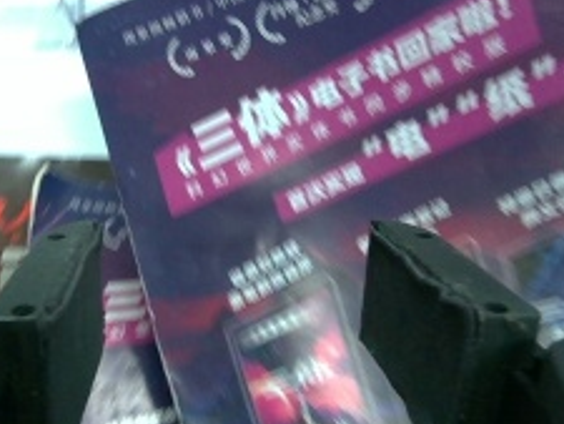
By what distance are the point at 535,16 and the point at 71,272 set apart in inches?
6.48

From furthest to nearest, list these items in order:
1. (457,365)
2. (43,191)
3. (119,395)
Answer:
(43,191), (119,395), (457,365)

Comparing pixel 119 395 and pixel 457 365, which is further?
pixel 119 395

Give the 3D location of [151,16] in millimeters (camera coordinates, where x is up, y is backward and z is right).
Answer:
(75, -204, -50)

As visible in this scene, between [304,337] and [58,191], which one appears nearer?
[304,337]

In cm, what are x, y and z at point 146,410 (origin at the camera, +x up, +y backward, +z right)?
(-7.0, -18.5, -4.8)

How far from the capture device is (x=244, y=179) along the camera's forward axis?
7.66 inches

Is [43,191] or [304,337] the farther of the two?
[43,191]

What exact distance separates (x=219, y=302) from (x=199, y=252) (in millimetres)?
19

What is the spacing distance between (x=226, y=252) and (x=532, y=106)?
0.108 meters

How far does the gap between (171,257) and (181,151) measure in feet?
0.128

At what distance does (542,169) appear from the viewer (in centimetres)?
18.7

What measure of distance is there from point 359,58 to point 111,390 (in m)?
0.143

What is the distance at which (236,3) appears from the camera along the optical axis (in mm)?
197

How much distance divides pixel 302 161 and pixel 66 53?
199mm

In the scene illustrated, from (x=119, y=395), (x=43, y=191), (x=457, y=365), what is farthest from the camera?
(x=43, y=191)

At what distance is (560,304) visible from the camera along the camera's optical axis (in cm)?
18.8

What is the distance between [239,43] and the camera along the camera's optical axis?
197 mm

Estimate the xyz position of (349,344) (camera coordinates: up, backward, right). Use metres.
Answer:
(-0.045, -0.190, 0.022)

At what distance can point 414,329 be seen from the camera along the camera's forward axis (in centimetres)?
8.9

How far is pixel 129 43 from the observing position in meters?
0.204

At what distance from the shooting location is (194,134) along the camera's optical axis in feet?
0.653

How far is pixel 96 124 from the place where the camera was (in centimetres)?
28.3
